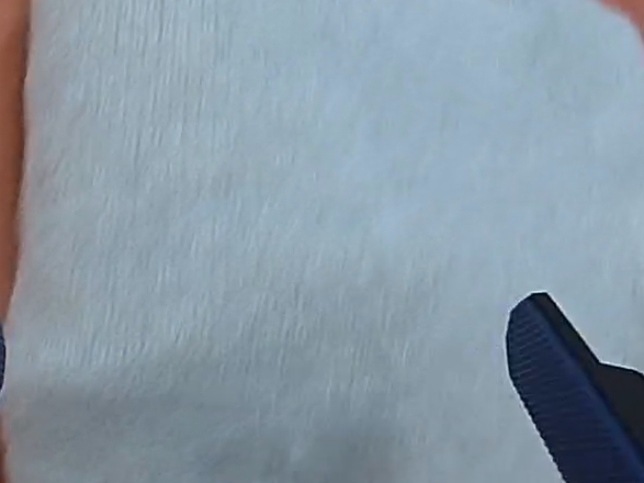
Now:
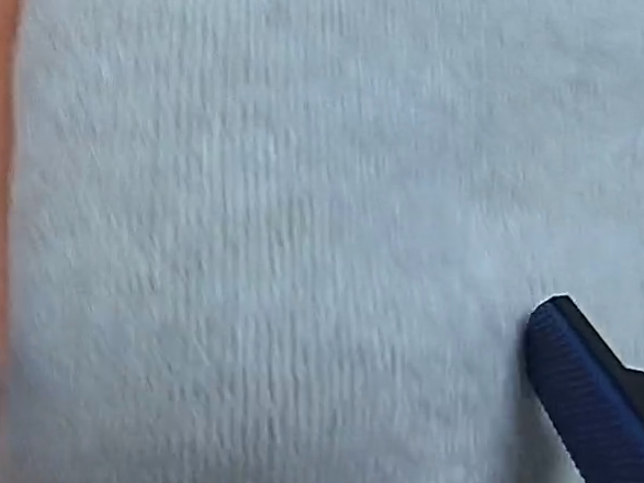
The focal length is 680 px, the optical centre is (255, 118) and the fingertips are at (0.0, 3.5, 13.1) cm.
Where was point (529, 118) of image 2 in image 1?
[409, 136]
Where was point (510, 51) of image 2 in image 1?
[388, 90]
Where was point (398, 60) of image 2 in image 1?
[308, 86]
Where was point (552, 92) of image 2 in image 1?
[425, 120]
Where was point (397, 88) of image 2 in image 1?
[307, 104]
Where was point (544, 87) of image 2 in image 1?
[418, 115]
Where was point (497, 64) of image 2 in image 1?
[379, 97]
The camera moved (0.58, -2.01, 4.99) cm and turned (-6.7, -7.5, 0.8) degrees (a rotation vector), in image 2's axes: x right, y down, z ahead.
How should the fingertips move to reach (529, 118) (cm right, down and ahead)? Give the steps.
Same point in image 1: (409, 136)
Lens distortion: large, but it mostly cancels out here
Without the rotation = (409, 136) rotated by (6.7, 7.5, -0.8) degrees = (507, 52)
Shift in y = 52 - 118 = -66 px
Pixels from centre = 52 - 118 = -66 px
Depth = (focal length * move down - pixels from centre * move ahead) / shift = (680 * (-2.01) - (-66) * 4.99) / (-66) = (-1366.8 - (-329.34)) / (-66) = -1037.46 / (-66) = 15.7 cm
Right of the camera ≈ 6.8 cm
Down from the camera ≈ 0.0 cm
From the fingertips = (right, down, depth) - fingertips = (6.8, 0.0, 15.7) - (0.0, 3.5, 13.1) = (6.8, -3.5, 2.6) cm
Between the fingers? no
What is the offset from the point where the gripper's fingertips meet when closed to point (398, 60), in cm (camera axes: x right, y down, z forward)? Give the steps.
Same point in image 1: (308, 86)
Lens distortion: small
Without the rotation = (308, 86) rotated by (6.7, 7.5, -0.8) degrees = (399, 3)
Shift in y = 3 - 60 = -57 px
Pixels from centre = 3 - 118 = -115 px
Depth = (focal length * move down - pixels from centre * move ahead) / shift = (680 * (-2.01) - (-115) * 4.99) / (-57) = (-1366.8 - (-573.85)) / (-57) = -792.95 / (-57) = 13.9 cm
Right of the camera = (x - centre x) * depth / focal length = (398 - 255) * 13.9 / 680 = 2.9 cm
Down from the camera = (y - centre y) * depth / focal length = (60 - 118) * 13.9 / 680 = -1.2 cm
From the fingertips = (right, down, depth) - fingertips = (2.9, -1.2, 13.9) - (0.0, 3.5, 13.1) = (2.9, -4.7, 0.8) cm
Between the fingers? no
